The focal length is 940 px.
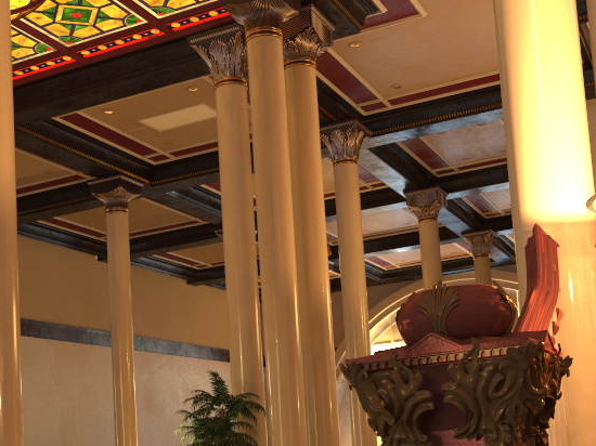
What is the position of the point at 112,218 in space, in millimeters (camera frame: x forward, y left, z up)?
(15129, 2950, 58)

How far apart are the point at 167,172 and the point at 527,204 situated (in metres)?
12.1

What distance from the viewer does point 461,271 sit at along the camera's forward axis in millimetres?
25322

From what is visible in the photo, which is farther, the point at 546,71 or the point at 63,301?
the point at 63,301

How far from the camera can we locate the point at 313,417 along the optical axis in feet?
30.6

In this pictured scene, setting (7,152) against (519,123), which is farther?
(7,152)

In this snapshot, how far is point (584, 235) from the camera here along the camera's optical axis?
396 cm

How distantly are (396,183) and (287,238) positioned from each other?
26.3ft

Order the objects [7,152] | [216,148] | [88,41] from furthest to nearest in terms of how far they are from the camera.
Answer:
[216,148], [88,41], [7,152]

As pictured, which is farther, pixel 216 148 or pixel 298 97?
pixel 216 148

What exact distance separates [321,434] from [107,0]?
5.13m

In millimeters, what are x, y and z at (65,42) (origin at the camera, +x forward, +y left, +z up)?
(11251, 2704, 2043)

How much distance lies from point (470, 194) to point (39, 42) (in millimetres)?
9278

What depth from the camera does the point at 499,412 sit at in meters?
2.10

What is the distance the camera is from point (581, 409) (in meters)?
3.76

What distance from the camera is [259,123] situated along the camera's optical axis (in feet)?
30.6

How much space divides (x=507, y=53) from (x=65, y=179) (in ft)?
42.1

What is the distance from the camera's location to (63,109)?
40.7 feet

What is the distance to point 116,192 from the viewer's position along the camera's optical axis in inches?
595

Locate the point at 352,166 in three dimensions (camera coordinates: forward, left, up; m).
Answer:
(13.61, -0.77, 0.78)

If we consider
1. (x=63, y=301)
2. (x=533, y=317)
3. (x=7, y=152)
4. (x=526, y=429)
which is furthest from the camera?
(x=63, y=301)

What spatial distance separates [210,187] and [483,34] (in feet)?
22.0

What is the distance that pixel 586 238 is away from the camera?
396 cm
